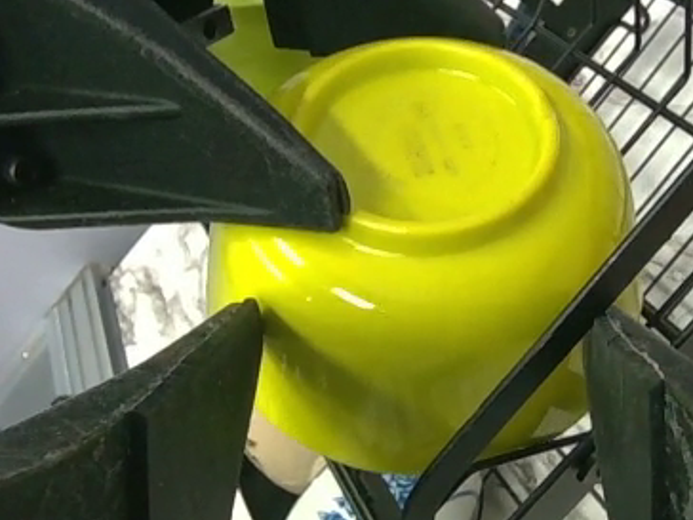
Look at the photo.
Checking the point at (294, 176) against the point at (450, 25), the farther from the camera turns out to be the point at (450, 25).
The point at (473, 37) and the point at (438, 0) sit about 13 mm from each other.
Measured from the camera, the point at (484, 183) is 144 mm away.
